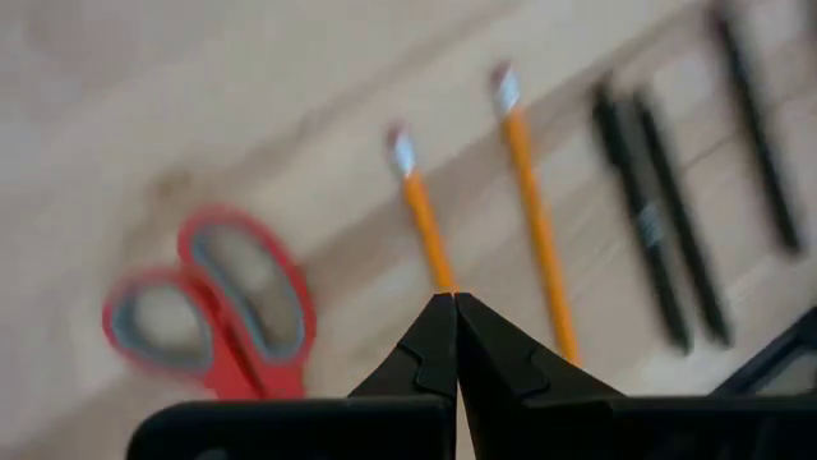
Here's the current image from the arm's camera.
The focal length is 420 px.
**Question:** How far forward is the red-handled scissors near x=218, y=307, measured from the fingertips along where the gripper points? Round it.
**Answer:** 5 cm

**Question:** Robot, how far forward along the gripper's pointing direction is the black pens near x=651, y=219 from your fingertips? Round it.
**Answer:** 11 cm

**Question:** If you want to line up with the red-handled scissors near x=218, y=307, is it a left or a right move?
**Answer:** left

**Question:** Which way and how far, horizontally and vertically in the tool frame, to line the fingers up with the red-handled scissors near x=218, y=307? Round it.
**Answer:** left by 9 cm, down by 3 cm

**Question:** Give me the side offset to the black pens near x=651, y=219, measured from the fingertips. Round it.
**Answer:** right by 12 cm

